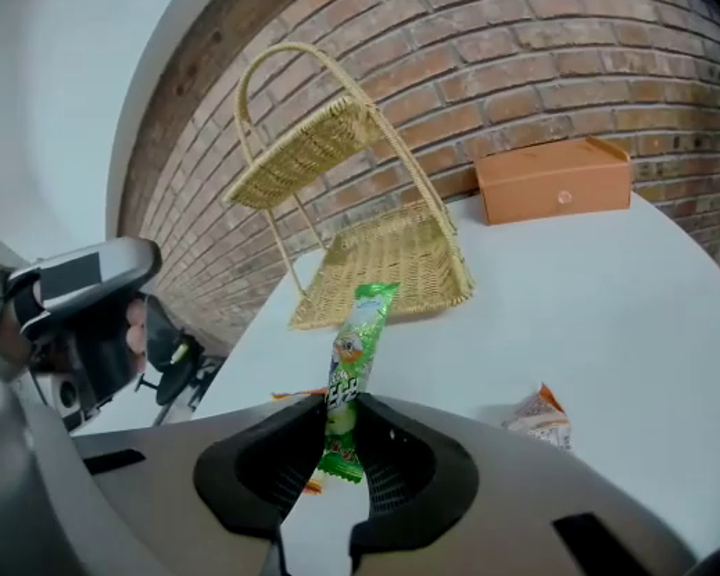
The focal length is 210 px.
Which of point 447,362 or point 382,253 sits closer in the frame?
point 447,362

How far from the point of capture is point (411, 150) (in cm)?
38.6

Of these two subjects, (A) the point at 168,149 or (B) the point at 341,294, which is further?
(A) the point at 168,149

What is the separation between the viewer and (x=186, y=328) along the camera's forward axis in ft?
5.290

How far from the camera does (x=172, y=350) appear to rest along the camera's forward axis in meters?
1.410

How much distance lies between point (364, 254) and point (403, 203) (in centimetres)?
18.1

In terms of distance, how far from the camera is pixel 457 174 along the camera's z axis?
0.394 metres

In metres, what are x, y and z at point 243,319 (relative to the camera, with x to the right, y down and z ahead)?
(-0.667, 0.184, 1.083)

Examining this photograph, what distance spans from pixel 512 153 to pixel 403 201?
0.247 m

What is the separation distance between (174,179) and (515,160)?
38.40 inches

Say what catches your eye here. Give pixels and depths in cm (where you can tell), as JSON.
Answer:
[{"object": "two-tier wicker basket", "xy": [376, 225], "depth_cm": 40.1}, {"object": "orange box", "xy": [556, 178]}, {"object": "white table", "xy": [606, 314]}, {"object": "long green snack packet", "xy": [355, 347], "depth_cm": 11.3}, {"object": "orange-and-white packet", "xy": [541, 418]}]

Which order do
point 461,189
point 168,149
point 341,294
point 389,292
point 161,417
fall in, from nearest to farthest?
point 389,292
point 341,294
point 461,189
point 168,149
point 161,417

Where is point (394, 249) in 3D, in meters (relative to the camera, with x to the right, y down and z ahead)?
(0.059, -0.066, 0.352)

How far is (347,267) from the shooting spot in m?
0.382

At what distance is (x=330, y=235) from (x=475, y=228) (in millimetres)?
373

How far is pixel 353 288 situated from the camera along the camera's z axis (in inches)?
12.89

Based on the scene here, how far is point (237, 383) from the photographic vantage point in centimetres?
30.9

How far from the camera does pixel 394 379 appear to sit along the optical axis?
8.00 inches
